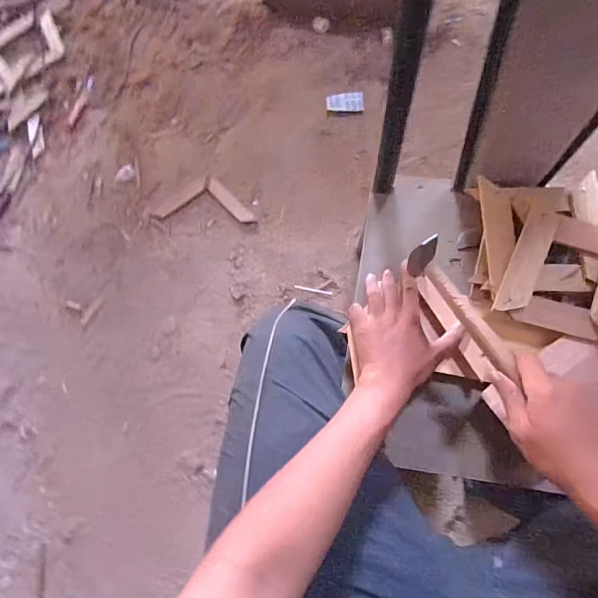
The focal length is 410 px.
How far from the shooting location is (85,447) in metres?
1.039

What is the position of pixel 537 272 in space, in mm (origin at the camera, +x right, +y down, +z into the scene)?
(298, -34, 509)

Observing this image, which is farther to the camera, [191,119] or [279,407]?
[191,119]

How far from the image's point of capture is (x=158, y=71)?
1.168 metres

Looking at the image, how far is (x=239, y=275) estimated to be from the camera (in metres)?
1.061

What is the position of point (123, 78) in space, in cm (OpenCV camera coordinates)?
(-51.2, -64.4, 118.4)

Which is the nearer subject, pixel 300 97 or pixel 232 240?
pixel 232 240

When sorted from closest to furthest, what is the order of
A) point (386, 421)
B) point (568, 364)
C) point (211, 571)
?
point (211, 571) → point (386, 421) → point (568, 364)

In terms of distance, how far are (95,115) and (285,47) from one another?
58.9cm

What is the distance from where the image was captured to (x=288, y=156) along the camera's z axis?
1.150 metres

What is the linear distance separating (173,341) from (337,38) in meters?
0.983

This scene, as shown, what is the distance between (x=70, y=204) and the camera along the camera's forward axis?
113.9 centimetres

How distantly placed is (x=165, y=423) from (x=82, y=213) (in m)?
0.623

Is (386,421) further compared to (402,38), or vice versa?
(402,38)

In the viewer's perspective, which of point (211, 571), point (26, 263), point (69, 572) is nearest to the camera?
point (211, 571)

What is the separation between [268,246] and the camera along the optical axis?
3.520ft

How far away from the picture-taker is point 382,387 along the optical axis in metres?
0.459

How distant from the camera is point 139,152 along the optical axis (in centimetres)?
115.2

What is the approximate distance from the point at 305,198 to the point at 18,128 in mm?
865

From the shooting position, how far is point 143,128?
1.154 metres

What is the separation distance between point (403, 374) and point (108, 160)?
41.87 inches

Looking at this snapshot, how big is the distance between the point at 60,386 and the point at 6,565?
432 millimetres

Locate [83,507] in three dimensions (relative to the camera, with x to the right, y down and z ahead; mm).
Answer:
(-539, 522, 1017)
